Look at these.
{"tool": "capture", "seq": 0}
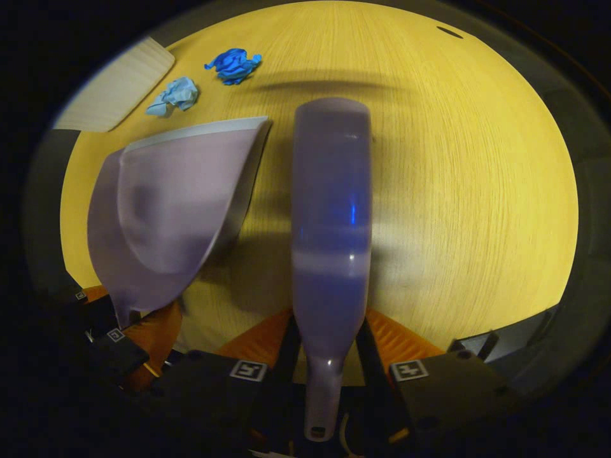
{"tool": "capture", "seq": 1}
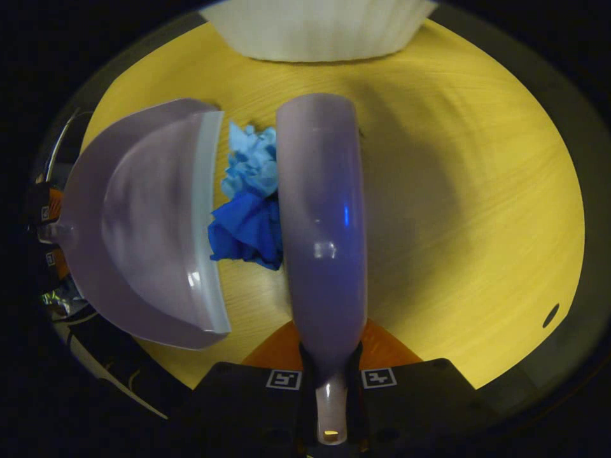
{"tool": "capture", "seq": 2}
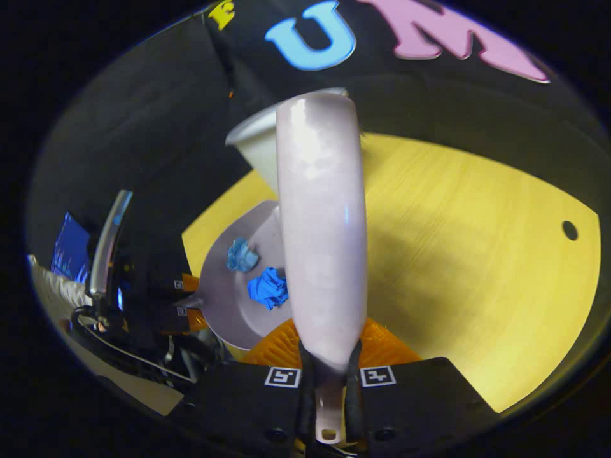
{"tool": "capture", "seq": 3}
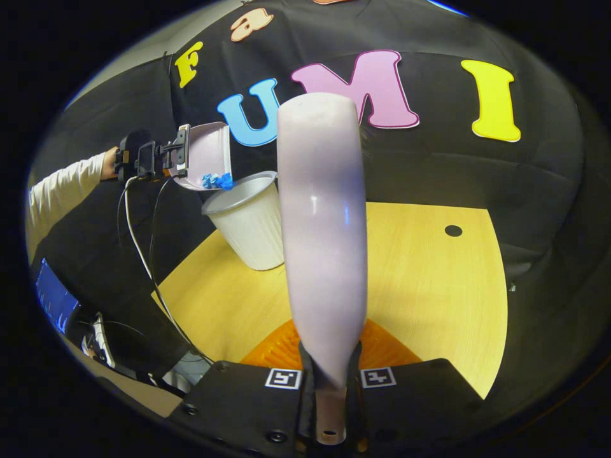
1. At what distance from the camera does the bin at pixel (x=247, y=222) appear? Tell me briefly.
45.5 centimeters or so.
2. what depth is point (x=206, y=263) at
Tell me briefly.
Looks like 64.3 centimeters.
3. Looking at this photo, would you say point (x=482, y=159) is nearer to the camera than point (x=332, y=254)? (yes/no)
no
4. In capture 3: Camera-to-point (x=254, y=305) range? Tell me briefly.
It's 43.8 centimeters away.
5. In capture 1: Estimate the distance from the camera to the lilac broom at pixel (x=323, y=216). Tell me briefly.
Looks like 8.7 centimeters.
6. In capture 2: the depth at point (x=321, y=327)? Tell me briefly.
I'd say 9.3 centimeters.
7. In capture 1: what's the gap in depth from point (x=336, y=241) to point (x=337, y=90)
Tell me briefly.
Something like 4.3 centimeters.
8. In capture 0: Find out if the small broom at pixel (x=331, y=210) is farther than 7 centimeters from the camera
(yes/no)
yes
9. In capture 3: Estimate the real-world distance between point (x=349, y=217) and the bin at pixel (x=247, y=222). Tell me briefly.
I get 39.6 centimeters.
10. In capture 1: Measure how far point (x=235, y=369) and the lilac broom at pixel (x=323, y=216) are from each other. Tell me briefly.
I'd say 8.6 centimeters.
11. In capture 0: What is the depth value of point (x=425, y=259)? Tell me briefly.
Approximately 13.3 centimeters.
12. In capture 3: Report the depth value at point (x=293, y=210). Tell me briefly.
9.4 centimeters from the camera.
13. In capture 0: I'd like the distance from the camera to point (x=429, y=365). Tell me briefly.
It's about 5.4 centimeters away.
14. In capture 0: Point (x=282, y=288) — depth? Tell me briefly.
15.4 centimeters.
